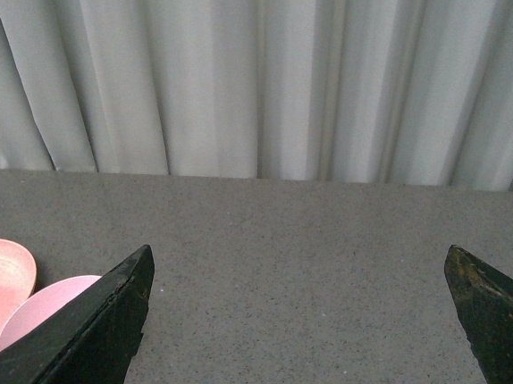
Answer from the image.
[request] Depth reading at the plate at (49,299)?
(A) 1810 millimetres
(B) 388 millimetres
(C) 3908 millimetres
(D) 838 millimetres
[reply] (B)
[request] how far to strafe and how far to raise or lower to aim at the plate at (49,299)
(A) left: 244 millimetres, down: 245 millimetres
(B) right: 244 millimetres, down: 245 millimetres
(C) left: 244 millimetres, up: 245 millimetres
(D) right: 244 millimetres, up: 245 millimetres
[reply] (A)
